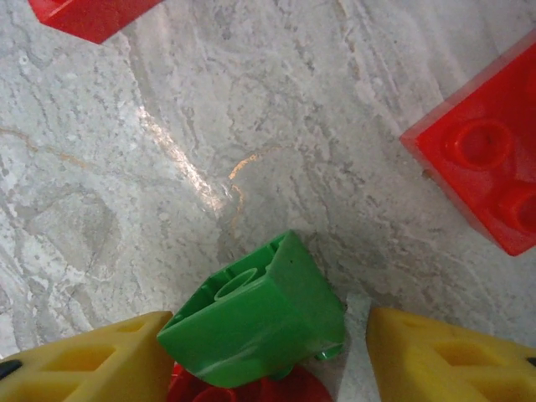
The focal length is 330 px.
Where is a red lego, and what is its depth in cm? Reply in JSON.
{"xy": [475, 142], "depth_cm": 6.0}
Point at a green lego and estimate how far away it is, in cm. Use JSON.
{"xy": [266, 313], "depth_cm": 6.7}
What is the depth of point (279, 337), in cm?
7.0
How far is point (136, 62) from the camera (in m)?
0.092
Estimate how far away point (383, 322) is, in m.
0.081
